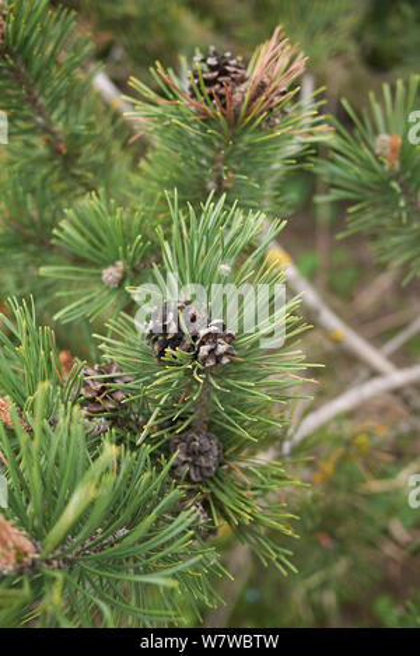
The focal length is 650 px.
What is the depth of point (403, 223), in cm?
45.6
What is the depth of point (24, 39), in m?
0.401
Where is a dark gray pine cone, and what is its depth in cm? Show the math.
Location: (219, 74)
Edge pixels: (189, 86), (245, 69)
Span in pixels = sqrt((245 - 189)^2 + (86 - 69)^2) = 59 px
Actual span: about 3.4 cm
Distance from the camera = focal length * actual span / span in pixels = 650 * 3.4 / 59 = 37.5 cm
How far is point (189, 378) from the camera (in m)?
0.334
